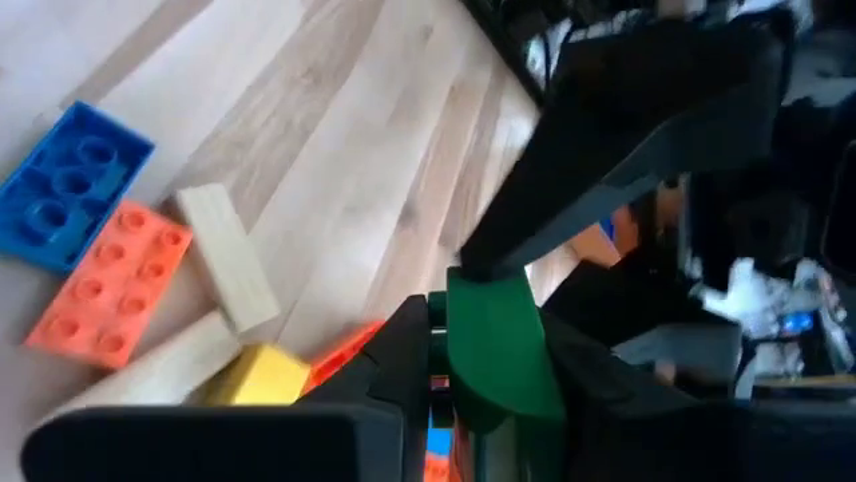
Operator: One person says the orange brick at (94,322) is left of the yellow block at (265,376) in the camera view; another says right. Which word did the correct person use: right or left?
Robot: left
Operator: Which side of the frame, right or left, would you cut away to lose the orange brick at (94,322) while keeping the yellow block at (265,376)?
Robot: left
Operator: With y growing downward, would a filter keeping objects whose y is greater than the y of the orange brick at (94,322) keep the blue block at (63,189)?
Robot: no
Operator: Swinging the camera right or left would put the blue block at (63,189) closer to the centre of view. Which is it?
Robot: left
